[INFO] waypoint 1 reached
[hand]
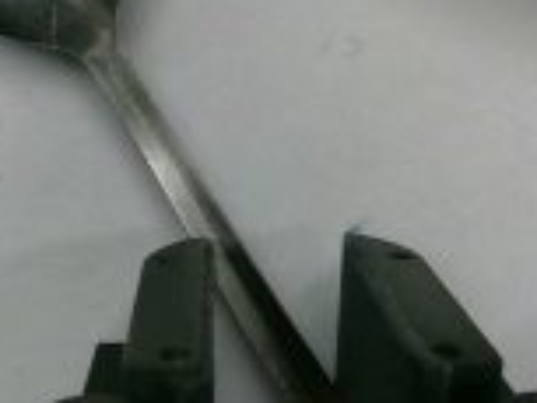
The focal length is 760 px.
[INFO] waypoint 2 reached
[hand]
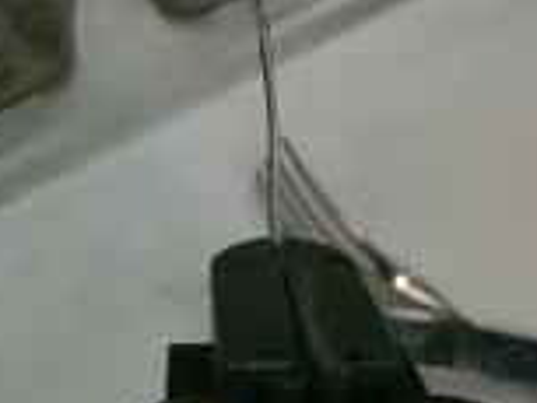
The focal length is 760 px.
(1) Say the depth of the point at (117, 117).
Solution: about 212 millimetres
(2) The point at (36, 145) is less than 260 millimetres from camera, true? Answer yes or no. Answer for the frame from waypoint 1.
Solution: yes
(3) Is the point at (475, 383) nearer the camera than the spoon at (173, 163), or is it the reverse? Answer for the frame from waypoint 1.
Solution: the point at (475, 383)
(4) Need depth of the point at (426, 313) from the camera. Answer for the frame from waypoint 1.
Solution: about 77 millimetres
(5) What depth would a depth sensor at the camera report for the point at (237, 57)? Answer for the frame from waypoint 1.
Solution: about 115 millimetres
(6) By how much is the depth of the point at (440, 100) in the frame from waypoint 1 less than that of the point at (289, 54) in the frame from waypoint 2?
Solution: 117 millimetres
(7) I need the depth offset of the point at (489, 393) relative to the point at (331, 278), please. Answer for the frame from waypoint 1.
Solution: about -41 millimetres
